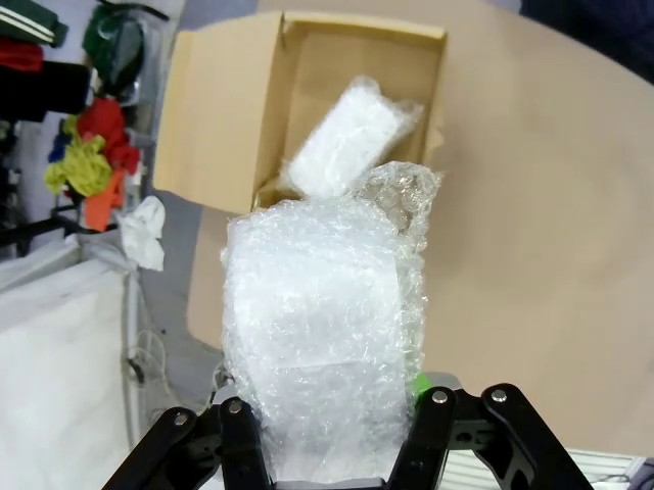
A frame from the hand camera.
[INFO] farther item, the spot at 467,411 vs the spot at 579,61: The spot at 579,61.
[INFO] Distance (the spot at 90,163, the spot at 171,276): 63.1 centimetres.
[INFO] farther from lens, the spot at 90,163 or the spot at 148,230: The spot at 148,230.
